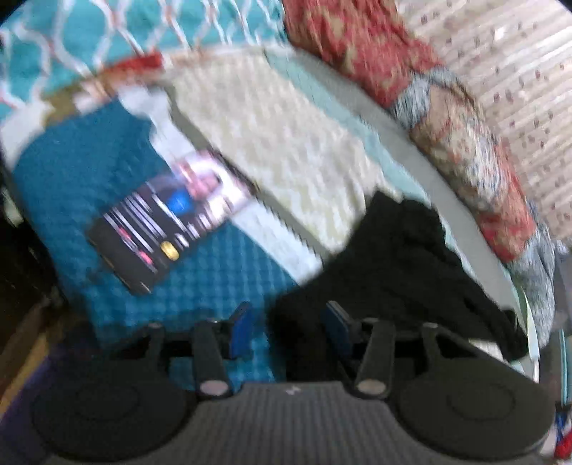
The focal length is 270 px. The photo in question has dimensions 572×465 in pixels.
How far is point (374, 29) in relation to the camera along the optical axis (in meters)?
0.602

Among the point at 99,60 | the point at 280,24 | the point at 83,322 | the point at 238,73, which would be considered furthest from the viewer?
the point at 280,24

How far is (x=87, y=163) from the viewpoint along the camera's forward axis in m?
0.175

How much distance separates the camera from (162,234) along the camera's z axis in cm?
19.1

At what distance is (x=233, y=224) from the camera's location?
23.4 centimetres

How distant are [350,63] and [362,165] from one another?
1.070 feet

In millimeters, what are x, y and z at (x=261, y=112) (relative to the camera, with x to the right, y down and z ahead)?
(-41, -180, 329)

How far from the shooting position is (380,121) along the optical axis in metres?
0.527

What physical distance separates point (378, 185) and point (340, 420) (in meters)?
0.400

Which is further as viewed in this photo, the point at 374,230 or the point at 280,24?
the point at 280,24

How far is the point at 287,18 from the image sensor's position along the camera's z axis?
1.508ft

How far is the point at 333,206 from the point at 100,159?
253mm

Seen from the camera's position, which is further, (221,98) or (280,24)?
(280,24)

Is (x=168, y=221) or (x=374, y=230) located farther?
(x=374, y=230)

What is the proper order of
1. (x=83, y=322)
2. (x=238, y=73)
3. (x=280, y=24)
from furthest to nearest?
(x=280, y=24) > (x=238, y=73) > (x=83, y=322)

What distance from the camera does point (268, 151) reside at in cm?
30.0

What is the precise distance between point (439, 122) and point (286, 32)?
0.439 metres

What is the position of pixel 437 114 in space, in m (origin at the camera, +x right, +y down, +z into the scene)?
(0.370, -0.332, 0.547)

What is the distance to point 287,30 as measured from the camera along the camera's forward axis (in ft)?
1.596

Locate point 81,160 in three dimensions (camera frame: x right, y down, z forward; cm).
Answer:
(-18.6, -7.5, 17.2)

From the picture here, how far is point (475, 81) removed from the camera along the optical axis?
80.6 cm

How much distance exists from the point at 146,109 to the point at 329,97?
368 mm

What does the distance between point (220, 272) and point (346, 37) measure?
2.075 ft
